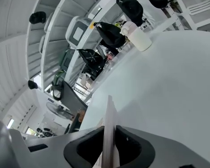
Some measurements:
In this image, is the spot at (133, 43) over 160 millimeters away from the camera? Yes
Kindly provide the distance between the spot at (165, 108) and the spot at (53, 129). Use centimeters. 478.1 centimeters
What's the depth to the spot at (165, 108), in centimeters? 7.8 centimeters
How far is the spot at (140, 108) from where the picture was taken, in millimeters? 121 millimeters
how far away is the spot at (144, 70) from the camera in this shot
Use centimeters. 18.6 centimeters
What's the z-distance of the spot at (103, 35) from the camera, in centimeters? 46.9 centimeters
